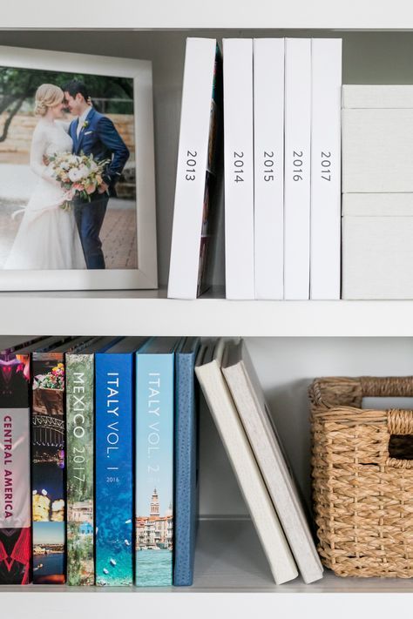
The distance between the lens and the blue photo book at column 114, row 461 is 120.7 cm.
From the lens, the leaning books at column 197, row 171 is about 116.5 cm away.
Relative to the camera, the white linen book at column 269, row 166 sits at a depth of 117.9 cm.
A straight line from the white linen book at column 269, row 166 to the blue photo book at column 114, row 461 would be 36.9 cm long.
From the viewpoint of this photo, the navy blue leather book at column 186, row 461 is 121.2 cm away.
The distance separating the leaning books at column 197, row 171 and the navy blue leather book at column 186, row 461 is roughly 32.4 cm.
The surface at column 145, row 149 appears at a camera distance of 139.9 cm.
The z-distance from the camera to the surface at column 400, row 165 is 117.4 cm.
